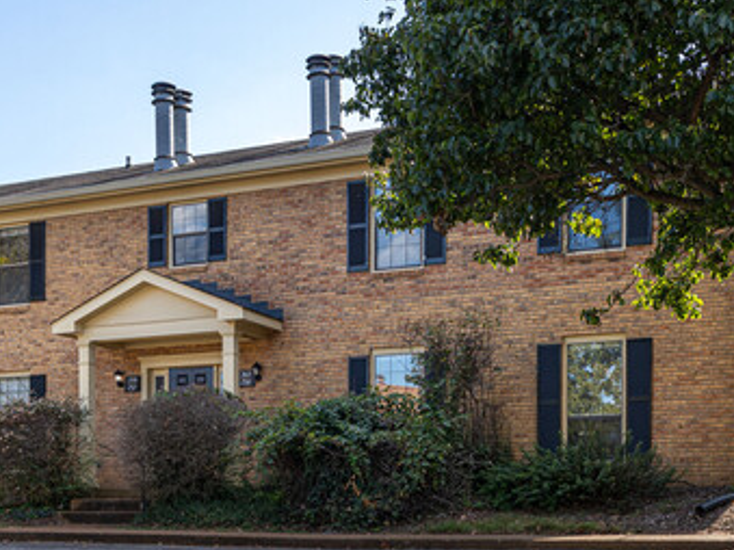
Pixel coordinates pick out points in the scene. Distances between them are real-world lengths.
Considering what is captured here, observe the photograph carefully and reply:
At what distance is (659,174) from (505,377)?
7226 millimetres

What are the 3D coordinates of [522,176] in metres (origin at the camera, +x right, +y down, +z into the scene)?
(1.27, -0.80, 8.66)

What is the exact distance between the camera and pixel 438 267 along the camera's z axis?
16.2 metres

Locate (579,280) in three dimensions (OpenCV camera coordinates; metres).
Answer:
(3.08, 0.09, 15.32)

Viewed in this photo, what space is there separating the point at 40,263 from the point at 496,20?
512 inches

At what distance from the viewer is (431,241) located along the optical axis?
16.3m

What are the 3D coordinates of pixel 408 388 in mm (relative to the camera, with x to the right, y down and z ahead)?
(585, 1629, 14842)

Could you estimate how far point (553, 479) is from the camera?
1304 centimetres

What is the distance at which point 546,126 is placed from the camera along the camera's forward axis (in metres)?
8.35

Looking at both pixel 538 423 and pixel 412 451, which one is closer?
pixel 412 451

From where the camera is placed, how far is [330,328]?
16596mm

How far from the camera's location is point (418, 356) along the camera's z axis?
15272mm

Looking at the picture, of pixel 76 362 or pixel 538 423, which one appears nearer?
pixel 538 423

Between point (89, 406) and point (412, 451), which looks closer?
point (412, 451)

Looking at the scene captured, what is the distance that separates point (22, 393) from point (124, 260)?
3.08 m

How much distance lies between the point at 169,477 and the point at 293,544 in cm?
297

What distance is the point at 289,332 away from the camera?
16.9 m

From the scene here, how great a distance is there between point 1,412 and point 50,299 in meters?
3.49

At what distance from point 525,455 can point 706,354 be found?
9.67ft

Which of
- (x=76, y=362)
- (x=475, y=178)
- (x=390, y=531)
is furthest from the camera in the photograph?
(x=76, y=362)

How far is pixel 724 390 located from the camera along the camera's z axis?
1437 centimetres

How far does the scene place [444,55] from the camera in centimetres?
788

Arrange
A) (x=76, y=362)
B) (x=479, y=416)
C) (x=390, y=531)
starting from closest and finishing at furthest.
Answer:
(x=390, y=531)
(x=479, y=416)
(x=76, y=362)
